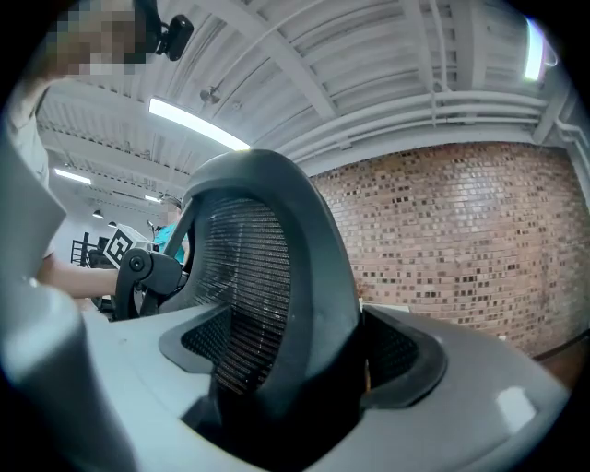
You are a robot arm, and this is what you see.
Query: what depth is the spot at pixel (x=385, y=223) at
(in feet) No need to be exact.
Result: Around 4 ft.
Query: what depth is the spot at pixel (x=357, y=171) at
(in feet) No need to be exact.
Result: Around 5 ft.
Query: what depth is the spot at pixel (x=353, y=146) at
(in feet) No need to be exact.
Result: Around 5 ft.
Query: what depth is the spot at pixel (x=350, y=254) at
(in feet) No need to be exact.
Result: Around 5 ft.
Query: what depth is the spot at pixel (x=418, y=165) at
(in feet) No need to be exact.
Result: Around 4 ft.
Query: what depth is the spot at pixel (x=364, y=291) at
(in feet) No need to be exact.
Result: Around 4 ft.
